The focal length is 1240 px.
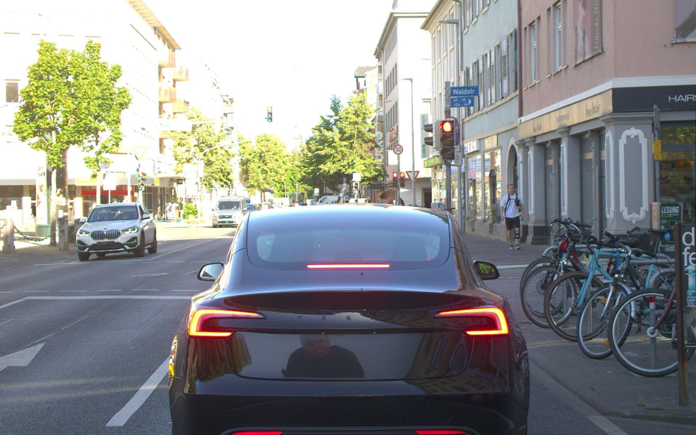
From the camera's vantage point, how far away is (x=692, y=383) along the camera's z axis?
8.50 meters

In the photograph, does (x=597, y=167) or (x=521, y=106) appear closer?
(x=597, y=167)

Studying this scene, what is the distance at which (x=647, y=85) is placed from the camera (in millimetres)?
27009

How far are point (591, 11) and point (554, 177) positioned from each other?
25.2 feet

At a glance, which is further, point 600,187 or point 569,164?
point 569,164

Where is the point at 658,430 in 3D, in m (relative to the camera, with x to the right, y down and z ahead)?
(2.03, 1.40, 8.05)

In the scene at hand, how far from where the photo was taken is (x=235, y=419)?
563 centimetres

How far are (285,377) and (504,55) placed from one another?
133 feet

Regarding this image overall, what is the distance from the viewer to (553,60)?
36049 mm

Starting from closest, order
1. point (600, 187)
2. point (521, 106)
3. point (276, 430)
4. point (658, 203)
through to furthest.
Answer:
point (276, 430) < point (658, 203) < point (600, 187) < point (521, 106)

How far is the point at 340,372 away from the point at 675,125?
22821mm

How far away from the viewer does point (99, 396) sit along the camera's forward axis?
31.3 ft

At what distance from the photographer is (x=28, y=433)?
26.4ft

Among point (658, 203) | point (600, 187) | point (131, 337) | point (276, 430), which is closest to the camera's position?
point (276, 430)

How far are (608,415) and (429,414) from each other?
3338 millimetres

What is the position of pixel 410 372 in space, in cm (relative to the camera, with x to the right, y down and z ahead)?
(29, 72, 566)

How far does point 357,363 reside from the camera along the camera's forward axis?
5719 millimetres

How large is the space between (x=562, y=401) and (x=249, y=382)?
4.10 meters

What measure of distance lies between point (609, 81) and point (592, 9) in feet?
7.65

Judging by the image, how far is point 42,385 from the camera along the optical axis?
10.1m

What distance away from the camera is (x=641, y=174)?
2704 centimetres

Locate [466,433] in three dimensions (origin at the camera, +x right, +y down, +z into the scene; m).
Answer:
(0.55, 1.00, 5.68)

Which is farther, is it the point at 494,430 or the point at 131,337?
the point at 131,337
